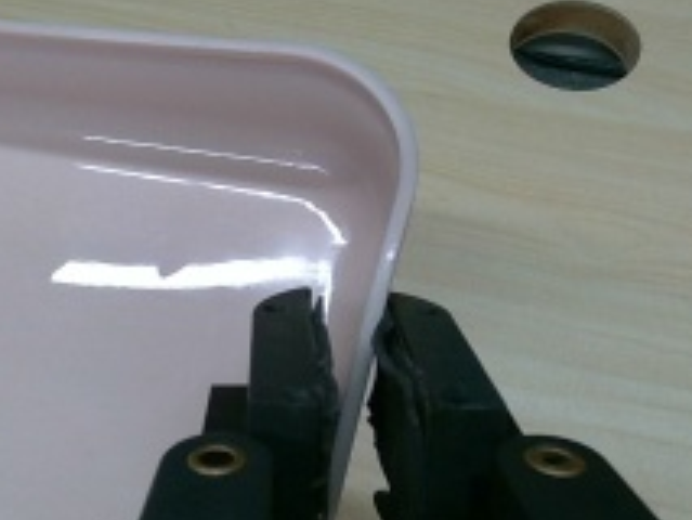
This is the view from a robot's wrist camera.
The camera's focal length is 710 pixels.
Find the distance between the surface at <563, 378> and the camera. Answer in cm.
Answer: 22.5
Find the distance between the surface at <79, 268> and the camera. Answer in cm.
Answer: 16.4
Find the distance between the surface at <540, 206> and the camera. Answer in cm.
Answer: 25.7
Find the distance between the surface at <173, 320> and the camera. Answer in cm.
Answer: 15.8
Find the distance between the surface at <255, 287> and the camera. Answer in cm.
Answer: 16.1
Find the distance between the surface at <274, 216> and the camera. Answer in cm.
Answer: 16.8
